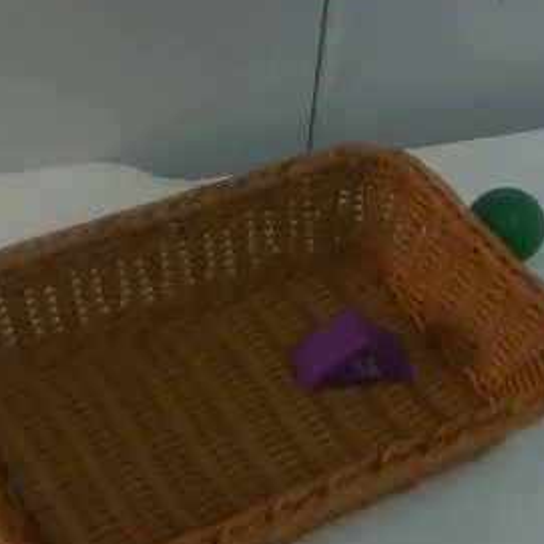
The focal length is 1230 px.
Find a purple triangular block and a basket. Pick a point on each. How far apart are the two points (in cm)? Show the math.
Purple triangular block: at (350, 352), depth: about 61.0 cm
Basket: at (91, 388), depth: about 61.4 cm
Offset in the image plane: about 13.0 cm
Depth offset = 61.4 - 61.0 = 0.4 cm
Distance = sqrt(offset in the image plane^2 + depth offset^2) = sqrt(13.0^2 + 0.4^2) = 13.0 cm
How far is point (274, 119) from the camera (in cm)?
77.6
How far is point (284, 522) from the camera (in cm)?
49.7
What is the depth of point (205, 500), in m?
0.57
